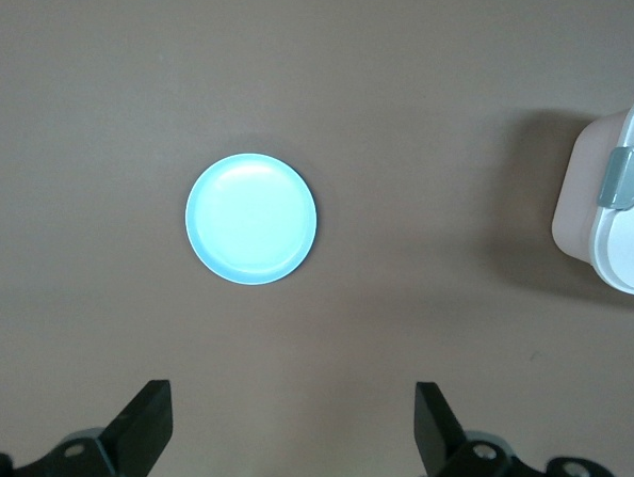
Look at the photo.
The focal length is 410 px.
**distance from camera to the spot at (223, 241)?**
About 603 mm

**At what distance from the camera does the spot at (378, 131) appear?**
About 582 mm

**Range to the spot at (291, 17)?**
About 564 mm

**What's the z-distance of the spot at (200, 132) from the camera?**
About 587 mm

